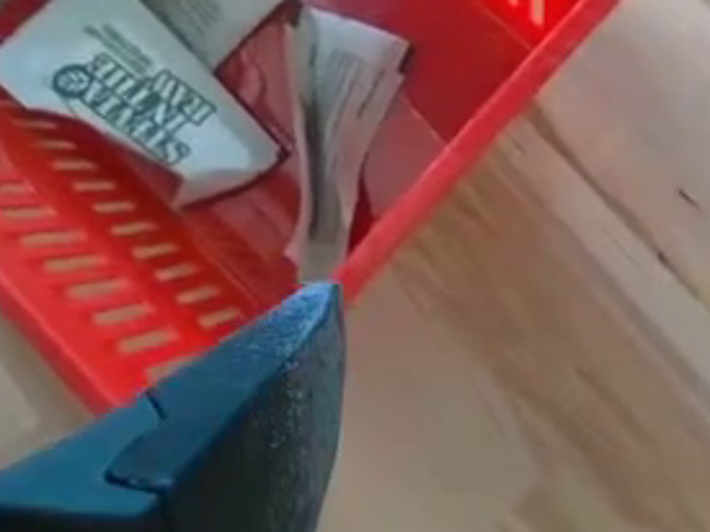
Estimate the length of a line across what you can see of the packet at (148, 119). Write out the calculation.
True span ≈ 5.9 cm
Edge pixels: (38, 13), (224, 193)
Span in pixels = √((224 − 38)² + (193 − 13)²) = 259 px
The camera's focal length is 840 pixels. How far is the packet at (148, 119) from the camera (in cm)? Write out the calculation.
Depth = focal length × true span ÷ span in pixels = 840 × 5.9 ÷ 259 = 19.1 cm
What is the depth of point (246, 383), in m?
0.077
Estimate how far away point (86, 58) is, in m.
0.187
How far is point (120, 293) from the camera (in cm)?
15.9
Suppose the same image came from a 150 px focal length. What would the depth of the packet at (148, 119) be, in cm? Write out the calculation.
Depth = focal length × true span ÷ span in pixels = 150 × 5.9 ÷ 259 = 3.4 cm
